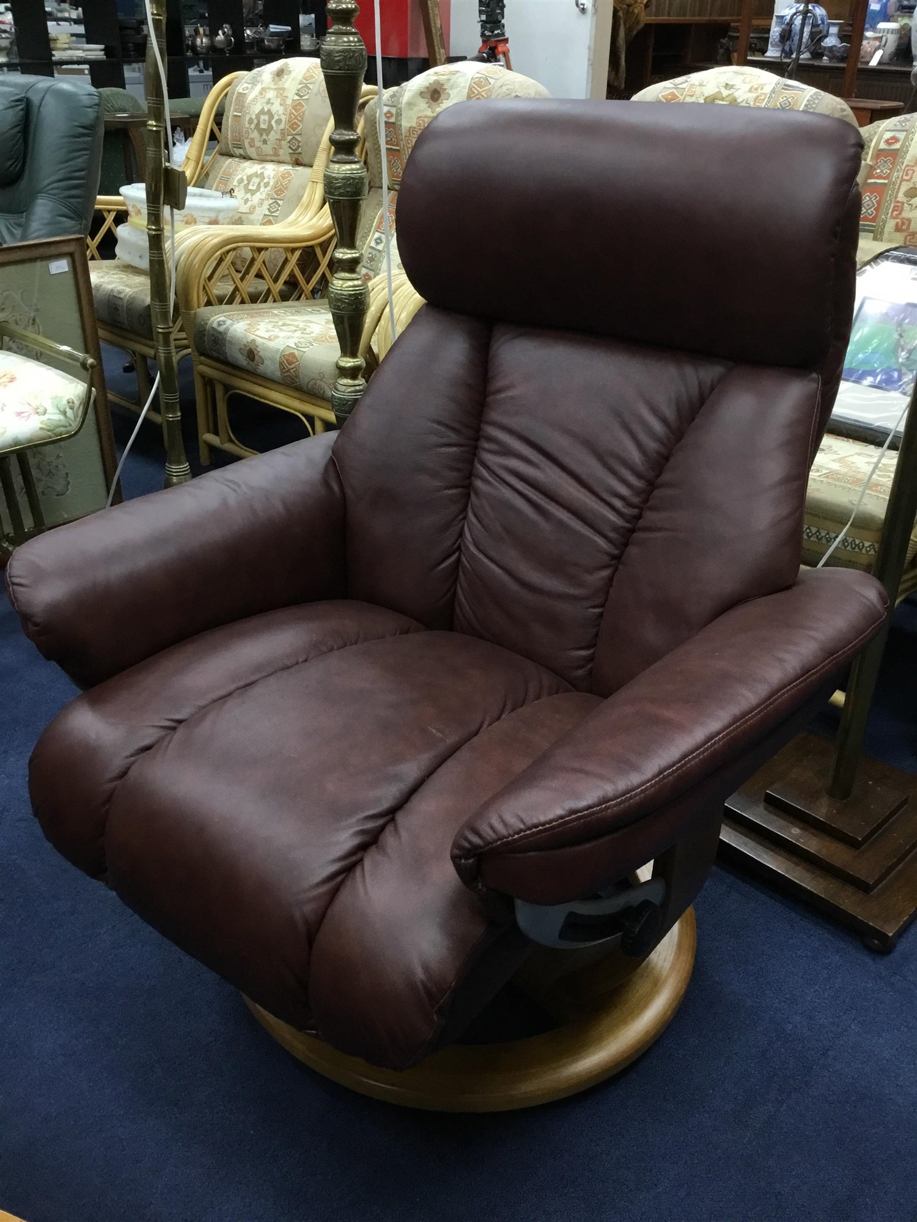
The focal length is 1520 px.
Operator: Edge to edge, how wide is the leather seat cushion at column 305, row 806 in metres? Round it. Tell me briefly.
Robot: roughly 0.6 m
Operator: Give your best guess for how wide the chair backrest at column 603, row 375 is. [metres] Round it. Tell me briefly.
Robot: Roughly 0.5 m.
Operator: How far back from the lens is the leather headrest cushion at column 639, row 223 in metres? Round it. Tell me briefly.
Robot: About 1.7 m from the camera.
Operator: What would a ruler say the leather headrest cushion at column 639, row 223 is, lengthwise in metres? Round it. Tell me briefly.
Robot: around 0.5 m
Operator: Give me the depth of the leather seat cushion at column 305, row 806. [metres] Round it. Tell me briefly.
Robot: About 1.5 m.
